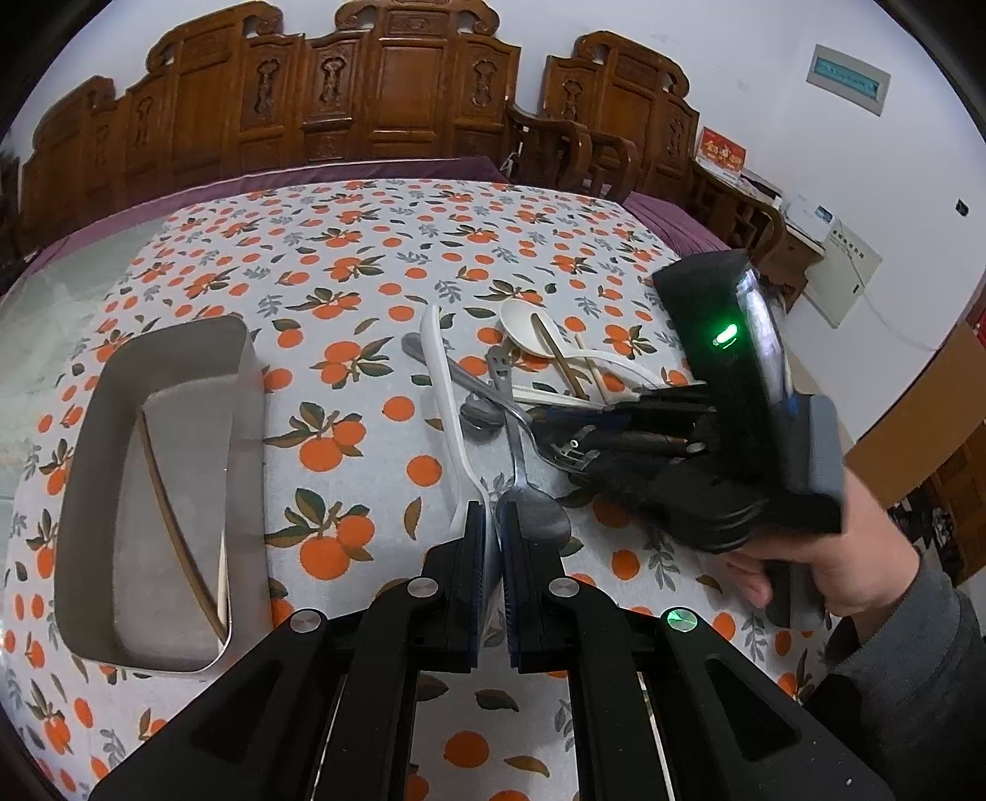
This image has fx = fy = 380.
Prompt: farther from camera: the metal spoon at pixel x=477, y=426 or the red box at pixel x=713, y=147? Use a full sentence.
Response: Between the metal spoon at pixel x=477, y=426 and the red box at pixel x=713, y=147, the one lying at greater depth is the red box.

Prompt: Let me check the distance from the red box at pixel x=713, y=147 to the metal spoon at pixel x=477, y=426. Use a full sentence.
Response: The distance from the red box at pixel x=713, y=147 to the metal spoon at pixel x=477, y=426 is 176.6 cm.

